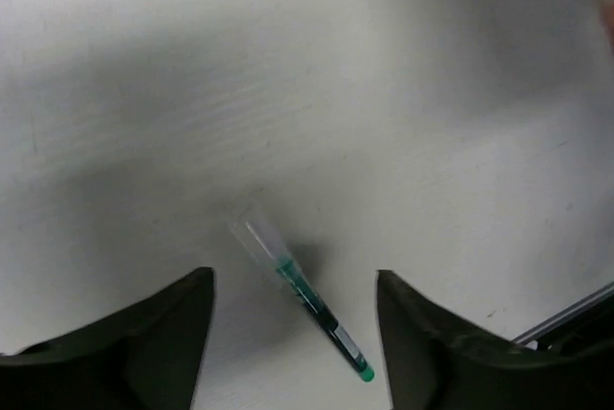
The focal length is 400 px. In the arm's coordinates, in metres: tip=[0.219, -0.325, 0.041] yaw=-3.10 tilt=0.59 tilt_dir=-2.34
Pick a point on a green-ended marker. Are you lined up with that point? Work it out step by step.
Green-ended marker: at (250, 226)
Where the gripper would land: (267, 244)
Offset right in the image ≈ -0.008 m
Offset up in the image ≈ 0.010 m
Image right, in the arm's axes = (cos(yaw), sin(yaw)) = (cos(-3.10), sin(-3.10)) = (-0.999, -0.042)
Image up, in the arm's axes = (-sin(yaw), cos(yaw)) = (0.042, -0.999)
Move = offset right · image right + offset up · image up = -0.008 · (-0.999, -0.042) + 0.010 · (0.042, -0.999) = (0.008, -0.010) m
New position = tip + move = (0.219, -0.325) + (0.008, -0.010) = (0.227, -0.335) m
Length of the move = √(0.008² + (-0.010)²) = 0.013 m
Lined up (within 0.02 m)? 0.013 < 0.02, so yes
